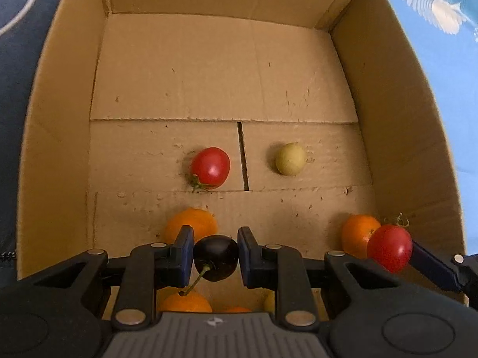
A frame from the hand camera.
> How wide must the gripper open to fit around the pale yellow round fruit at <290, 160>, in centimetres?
2.6 cm
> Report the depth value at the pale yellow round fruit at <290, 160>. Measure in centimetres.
23.9 cm
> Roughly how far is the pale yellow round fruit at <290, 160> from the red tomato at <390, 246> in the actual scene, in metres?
0.117 m
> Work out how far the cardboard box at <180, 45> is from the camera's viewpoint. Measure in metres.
0.275 m
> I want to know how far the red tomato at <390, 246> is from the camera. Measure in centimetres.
14.1 cm
